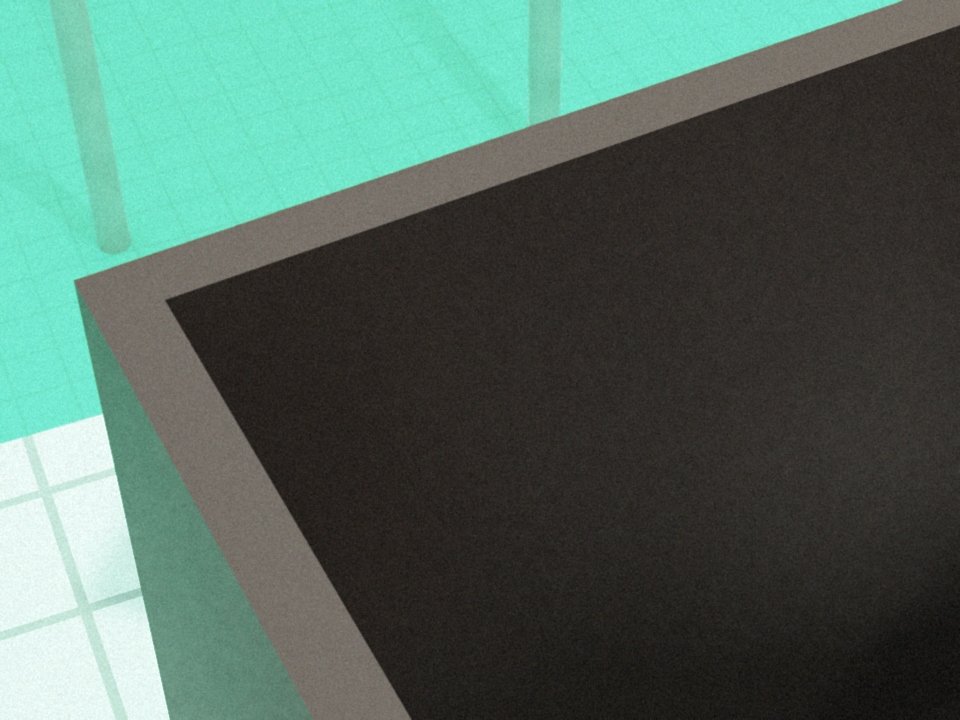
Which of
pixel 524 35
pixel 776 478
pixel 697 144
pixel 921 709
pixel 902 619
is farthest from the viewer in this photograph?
pixel 524 35

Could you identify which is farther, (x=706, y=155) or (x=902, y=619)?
(x=902, y=619)

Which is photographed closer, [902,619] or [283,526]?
[283,526]

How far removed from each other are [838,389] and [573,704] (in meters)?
0.088

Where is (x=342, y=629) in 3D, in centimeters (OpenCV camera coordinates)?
(-1.7, 3.3, 24.9)

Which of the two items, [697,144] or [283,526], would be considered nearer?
[283,526]

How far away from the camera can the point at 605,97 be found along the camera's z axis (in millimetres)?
1835

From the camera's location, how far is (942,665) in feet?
1.596

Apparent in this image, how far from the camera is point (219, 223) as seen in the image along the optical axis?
172.1 cm

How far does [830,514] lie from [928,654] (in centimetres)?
8.0

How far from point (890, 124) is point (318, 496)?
0.116m

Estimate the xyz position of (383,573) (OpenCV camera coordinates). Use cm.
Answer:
(-1.7, 3.8, 35.9)

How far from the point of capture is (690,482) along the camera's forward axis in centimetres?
38.6

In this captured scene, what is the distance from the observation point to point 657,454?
1.229 feet

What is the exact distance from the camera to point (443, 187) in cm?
30.9

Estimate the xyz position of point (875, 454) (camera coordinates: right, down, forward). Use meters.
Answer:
(0.081, 0.019, 0.410)

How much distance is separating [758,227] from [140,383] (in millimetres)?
118

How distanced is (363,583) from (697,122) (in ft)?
0.335

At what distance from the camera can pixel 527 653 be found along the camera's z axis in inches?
15.64

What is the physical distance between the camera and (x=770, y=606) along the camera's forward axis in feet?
1.410

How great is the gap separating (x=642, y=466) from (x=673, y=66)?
1527 millimetres

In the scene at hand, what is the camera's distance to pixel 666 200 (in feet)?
1.082

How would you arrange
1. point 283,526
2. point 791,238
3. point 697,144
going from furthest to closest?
point 791,238 > point 697,144 > point 283,526
